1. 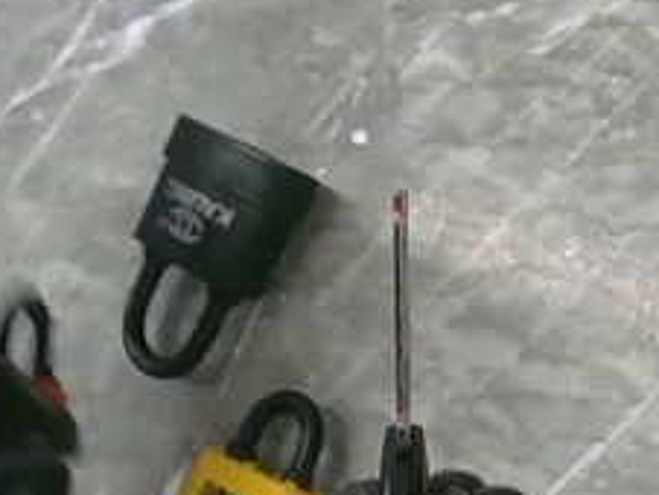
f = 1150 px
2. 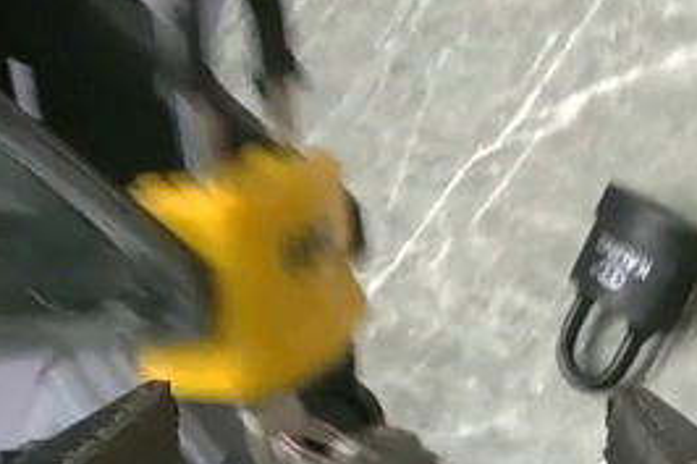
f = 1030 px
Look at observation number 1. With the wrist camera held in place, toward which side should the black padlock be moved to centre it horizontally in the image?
right
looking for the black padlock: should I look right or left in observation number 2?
right
